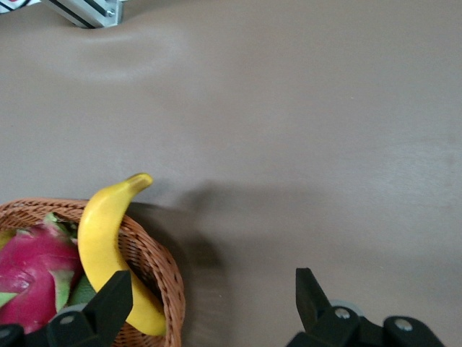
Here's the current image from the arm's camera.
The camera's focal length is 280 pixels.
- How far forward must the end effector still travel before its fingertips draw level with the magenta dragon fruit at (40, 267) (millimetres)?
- Around 127 mm to go.
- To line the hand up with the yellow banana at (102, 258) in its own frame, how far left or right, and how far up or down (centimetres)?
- To center the yellow banana at (102, 258) on the tool axis, the gripper moves 11.7 cm left and 3.5 cm down.
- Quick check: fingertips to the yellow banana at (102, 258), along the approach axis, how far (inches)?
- 4.2 in in the pointing direction.
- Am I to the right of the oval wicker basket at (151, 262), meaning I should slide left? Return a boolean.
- true
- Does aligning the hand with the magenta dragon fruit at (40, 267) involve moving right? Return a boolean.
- false
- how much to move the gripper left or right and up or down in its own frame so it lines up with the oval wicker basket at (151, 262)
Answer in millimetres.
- Move the gripper 70 mm left and 42 mm down.
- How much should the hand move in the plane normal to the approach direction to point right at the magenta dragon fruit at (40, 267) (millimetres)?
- You'd move 193 mm left and 54 mm down.
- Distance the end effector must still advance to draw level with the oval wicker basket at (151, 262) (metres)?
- Still 0.115 m.
